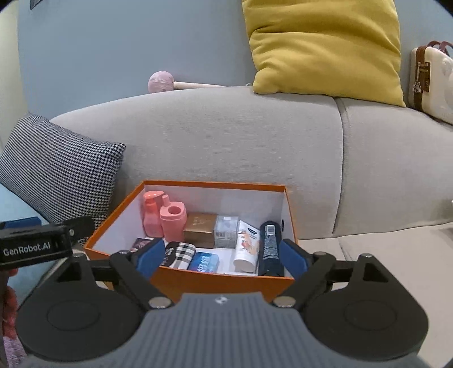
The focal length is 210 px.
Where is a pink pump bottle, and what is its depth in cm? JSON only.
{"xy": [173, 214], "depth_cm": 40.1}
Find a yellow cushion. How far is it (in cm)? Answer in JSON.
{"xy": [331, 47], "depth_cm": 31.1}
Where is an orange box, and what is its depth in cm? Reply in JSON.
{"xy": [257, 203], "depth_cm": 39.3}
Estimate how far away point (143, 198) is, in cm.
40.3
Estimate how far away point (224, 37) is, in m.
0.416
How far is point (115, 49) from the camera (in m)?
0.435
